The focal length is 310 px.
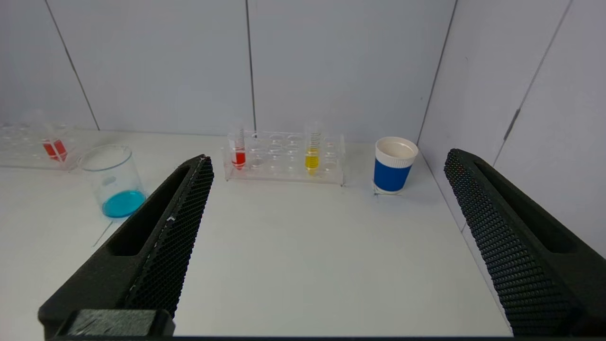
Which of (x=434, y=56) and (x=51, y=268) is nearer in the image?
(x=51, y=268)

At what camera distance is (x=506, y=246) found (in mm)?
86

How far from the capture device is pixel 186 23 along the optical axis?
2.010ft

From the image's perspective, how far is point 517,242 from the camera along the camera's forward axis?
8.1 centimetres

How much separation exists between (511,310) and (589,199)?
11.88 inches

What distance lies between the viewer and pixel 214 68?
0.665 m

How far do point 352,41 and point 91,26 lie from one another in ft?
1.745

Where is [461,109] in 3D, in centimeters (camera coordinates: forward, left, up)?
(54.6, -27.8, 11.6)

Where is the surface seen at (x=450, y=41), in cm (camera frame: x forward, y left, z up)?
(59.2, -28.1, 25.7)

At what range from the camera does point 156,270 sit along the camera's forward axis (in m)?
0.079

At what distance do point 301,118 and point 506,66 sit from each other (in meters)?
0.420

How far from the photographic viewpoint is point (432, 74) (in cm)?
65.4

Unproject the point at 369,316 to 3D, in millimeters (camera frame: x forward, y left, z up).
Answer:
(400, -84, -185)

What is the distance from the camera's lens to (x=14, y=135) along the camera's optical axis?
2.394 ft

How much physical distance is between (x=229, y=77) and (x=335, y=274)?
473mm

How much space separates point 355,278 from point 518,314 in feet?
1.250

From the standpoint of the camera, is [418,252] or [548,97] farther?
[418,252]

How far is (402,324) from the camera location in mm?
391

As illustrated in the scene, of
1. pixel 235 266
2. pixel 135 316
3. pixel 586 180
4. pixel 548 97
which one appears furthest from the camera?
pixel 235 266

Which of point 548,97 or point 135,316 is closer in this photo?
point 135,316

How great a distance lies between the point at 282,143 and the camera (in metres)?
0.723

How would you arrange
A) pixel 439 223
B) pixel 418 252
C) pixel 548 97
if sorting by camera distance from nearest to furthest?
1. pixel 548 97
2. pixel 418 252
3. pixel 439 223

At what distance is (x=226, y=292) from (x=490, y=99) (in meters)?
0.473
